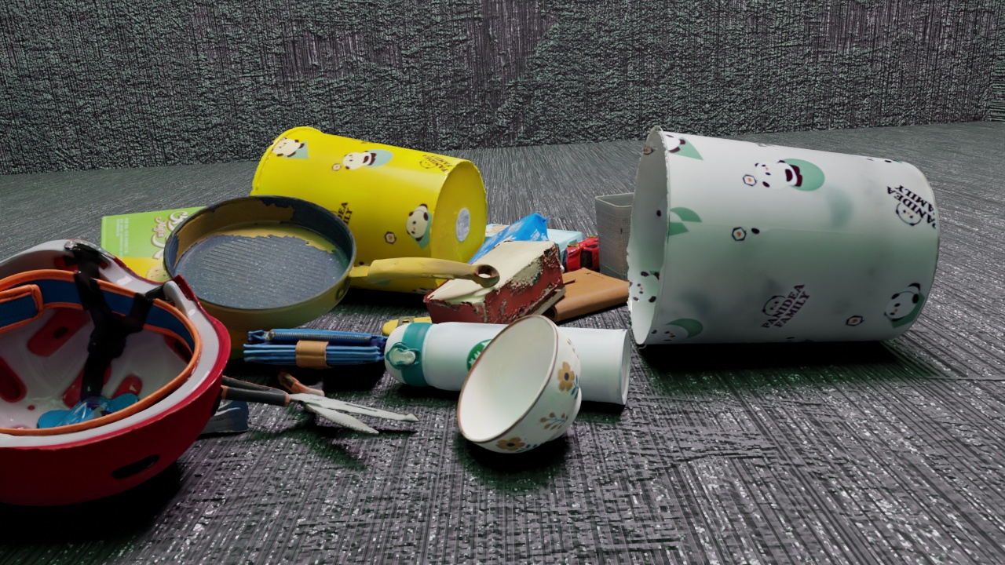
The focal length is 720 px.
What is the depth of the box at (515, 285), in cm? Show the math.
Edges: (433, 322), (551, 242)
Physical size parallel to the image plane: about 16.1 cm
Size in the image = sqrt((551 - 433)^2 + (322 - 242)^2) = 143 px
Distance = focal length * physical size / size in the image = 720 * 16.1 / 143 = 81.1 cm
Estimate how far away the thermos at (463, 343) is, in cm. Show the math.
Edges: (385, 357), (630, 368)
Physical size parallel to the image plane: about 22.6 cm
Size in the image = sqrt((630 - 385)^2 + (368 - 357)^2) = 245 px
Distance = focal length * physical size / size in the image = 720 * 22.6 / 245 = 66.4 cm
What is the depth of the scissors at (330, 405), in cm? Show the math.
Edges: (222, 377), (411, 422)
Physical size parallel to the image plane: about 17.1 cm
Size in the image = sqrt((411 - 222)^2 + (422 - 377)^2) = 194 px
Distance = focal length * physical size / size in the image = 720 * 17.1 / 194 = 63.5 cm
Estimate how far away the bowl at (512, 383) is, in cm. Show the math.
Edges: (519, 319), (518, 453)
Physical size parallel to the image plane: about 10.7 cm
Size in the image = sqrt((519 - 518)^2 + (453 - 319)^2) = 134 px
Distance = focal length * physical size / size in the image = 720 * 10.7 / 134 = 57.5 cm
